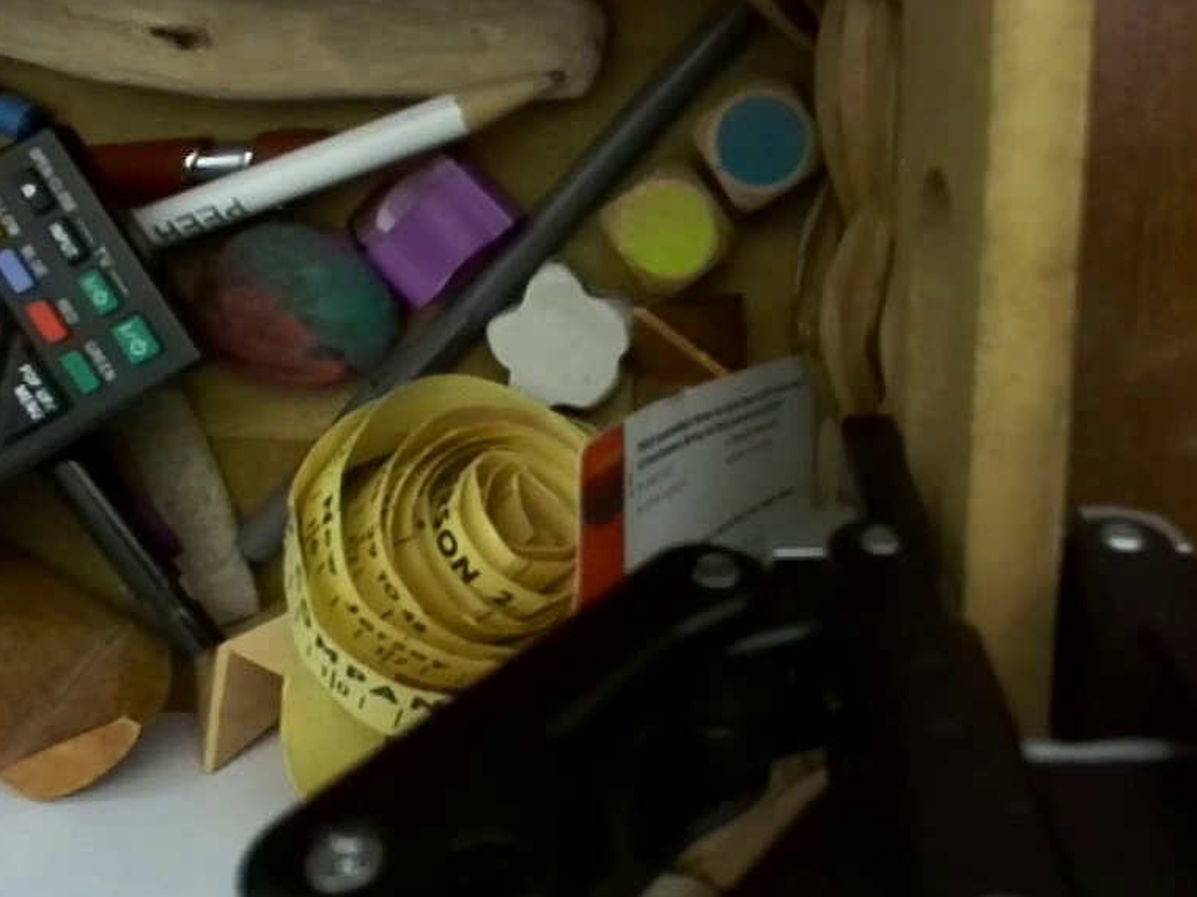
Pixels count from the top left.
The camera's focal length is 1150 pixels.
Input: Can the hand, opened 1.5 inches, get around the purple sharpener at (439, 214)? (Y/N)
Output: Y
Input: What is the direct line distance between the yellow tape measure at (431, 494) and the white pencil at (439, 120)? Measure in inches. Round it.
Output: 3
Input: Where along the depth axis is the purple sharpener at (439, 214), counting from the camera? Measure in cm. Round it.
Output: 21
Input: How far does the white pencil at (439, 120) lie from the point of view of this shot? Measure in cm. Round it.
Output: 21
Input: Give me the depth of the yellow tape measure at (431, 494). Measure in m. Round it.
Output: 0.20
